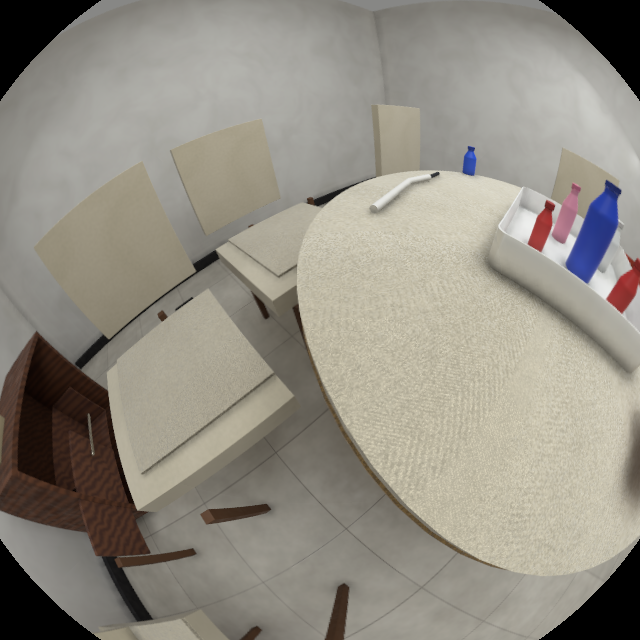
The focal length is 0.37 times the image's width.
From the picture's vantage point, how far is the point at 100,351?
1.479 meters

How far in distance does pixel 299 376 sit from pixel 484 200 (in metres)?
1.119

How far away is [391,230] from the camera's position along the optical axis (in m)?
0.510

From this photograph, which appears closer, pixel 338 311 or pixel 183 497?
pixel 338 311

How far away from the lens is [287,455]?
88.6 cm

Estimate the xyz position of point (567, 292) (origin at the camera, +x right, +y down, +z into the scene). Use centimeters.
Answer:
(45.6, -5.1, 25.4)

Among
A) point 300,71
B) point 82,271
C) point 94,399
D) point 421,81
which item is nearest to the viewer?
point 82,271

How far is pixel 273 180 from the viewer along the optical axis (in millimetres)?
1250

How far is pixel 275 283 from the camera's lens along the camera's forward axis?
786mm

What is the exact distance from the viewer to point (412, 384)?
0.272 meters

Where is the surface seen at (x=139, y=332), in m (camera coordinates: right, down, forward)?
(-1.501, 0.104, 1.539)

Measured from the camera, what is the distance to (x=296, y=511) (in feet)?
2.359

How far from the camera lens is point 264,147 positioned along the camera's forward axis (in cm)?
107.6

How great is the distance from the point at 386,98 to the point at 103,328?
12.231 feet

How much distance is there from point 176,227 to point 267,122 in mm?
1241

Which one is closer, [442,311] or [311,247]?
[442,311]

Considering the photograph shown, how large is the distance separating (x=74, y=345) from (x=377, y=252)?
2.552 m

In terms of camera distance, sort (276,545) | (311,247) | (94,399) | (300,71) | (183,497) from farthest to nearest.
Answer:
1. (300,71)
2. (94,399)
3. (183,497)
4. (276,545)
5. (311,247)

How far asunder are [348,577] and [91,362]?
249.0 centimetres

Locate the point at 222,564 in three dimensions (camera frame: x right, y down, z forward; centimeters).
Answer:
(-42.1, 105.5, 54.1)

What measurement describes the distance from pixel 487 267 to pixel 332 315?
34.5 cm

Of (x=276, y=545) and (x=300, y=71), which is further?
(x=300, y=71)

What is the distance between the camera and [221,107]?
1.209m
